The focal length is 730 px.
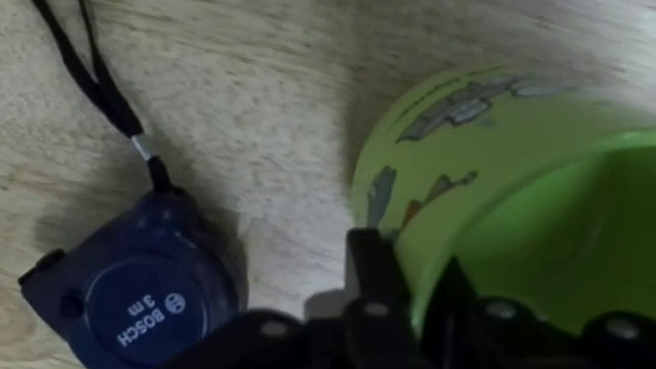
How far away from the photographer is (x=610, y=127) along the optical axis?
0.140 metres

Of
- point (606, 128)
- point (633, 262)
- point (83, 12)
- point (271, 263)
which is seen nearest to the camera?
point (606, 128)

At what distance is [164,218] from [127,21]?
0.220 ft

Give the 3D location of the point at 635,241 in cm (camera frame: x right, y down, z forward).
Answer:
(8.5, 1.6, 21.0)

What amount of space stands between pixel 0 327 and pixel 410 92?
6.85 inches

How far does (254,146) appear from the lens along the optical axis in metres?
0.247

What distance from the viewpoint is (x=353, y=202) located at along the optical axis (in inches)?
8.68

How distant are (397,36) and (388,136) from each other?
4.9cm

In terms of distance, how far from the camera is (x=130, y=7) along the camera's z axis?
0.235m

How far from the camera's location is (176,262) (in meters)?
0.224

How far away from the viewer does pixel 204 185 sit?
0.251 metres

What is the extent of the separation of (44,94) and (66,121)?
0.011m

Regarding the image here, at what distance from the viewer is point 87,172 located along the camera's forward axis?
249 millimetres

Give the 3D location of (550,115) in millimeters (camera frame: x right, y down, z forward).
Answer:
(45, -14, 155)

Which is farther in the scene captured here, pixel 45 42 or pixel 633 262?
pixel 45 42

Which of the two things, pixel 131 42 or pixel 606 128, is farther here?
pixel 131 42

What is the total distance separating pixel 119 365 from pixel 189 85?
3.74 inches

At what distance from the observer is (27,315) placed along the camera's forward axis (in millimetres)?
264

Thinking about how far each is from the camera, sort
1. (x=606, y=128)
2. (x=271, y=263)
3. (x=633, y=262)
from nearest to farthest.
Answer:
(x=606, y=128), (x=633, y=262), (x=271, y=263)

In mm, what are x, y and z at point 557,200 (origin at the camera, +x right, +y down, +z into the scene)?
(69, 5, 227)

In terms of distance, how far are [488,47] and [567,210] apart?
0.188ft

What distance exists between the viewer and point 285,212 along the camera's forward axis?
254 mm

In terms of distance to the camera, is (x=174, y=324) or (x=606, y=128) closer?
(x=606, y=128)
